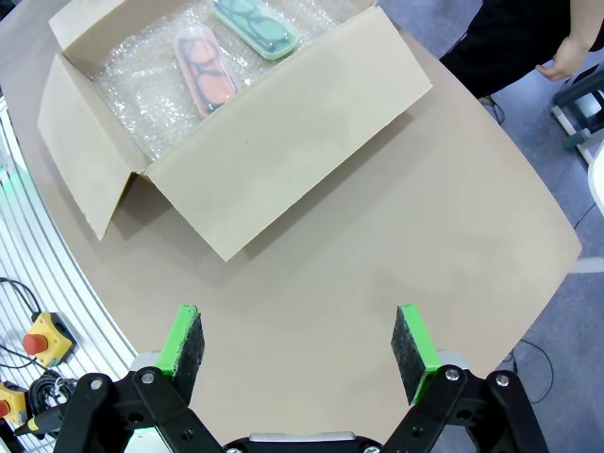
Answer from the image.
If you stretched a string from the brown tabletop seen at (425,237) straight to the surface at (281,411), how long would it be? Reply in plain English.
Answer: Roughly 29.0 cm in a straight line.
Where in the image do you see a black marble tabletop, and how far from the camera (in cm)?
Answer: I can't tell, because I don't see any black marble tabletop.
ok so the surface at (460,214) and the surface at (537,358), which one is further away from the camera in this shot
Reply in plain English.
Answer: The surface at (537,358).
